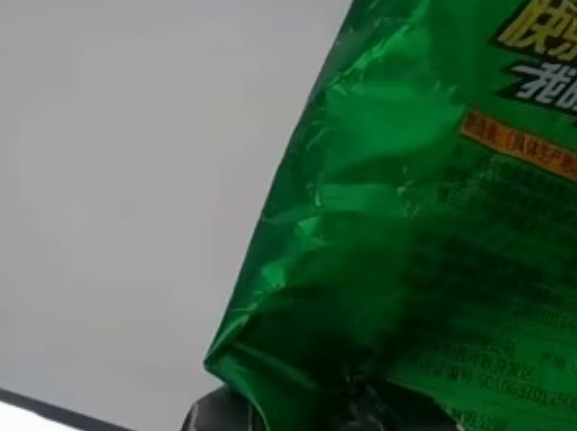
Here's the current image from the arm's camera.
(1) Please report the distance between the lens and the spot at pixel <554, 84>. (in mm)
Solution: About 106 millimetres.
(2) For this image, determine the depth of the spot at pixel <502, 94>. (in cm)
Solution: I'd say 10.3 centimetres.
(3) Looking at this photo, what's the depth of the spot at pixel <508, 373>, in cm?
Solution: 10.7 centimetres.
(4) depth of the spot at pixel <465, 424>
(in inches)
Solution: Roughly 4.2 inches.
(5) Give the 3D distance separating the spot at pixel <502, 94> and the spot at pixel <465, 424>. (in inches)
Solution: That's roughly 1.7 inches.
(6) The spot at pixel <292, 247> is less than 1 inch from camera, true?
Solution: no
